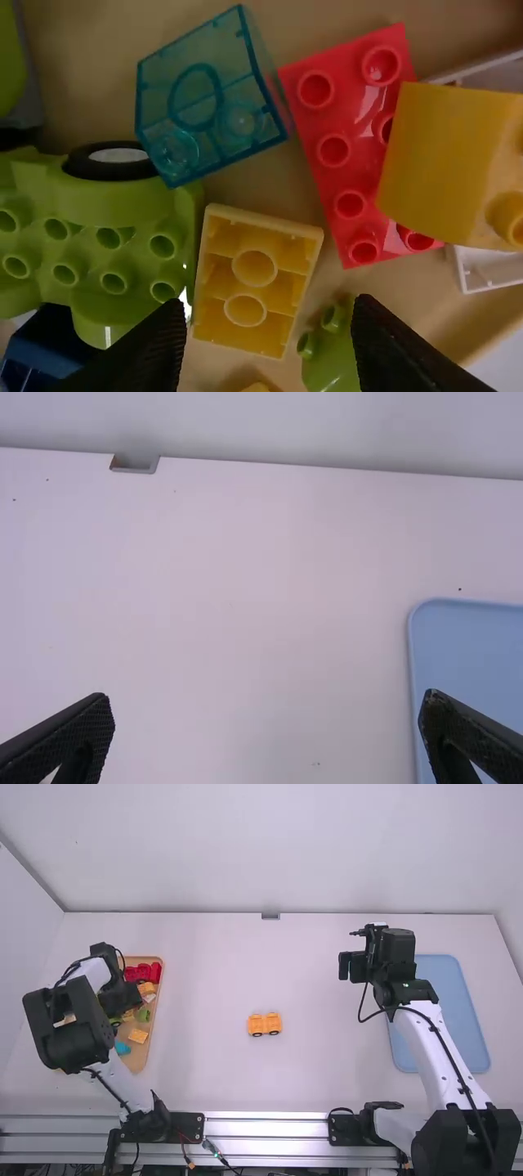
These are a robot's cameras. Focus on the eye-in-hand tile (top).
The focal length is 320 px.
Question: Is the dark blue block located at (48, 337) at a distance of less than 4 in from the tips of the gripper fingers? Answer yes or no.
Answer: Yes

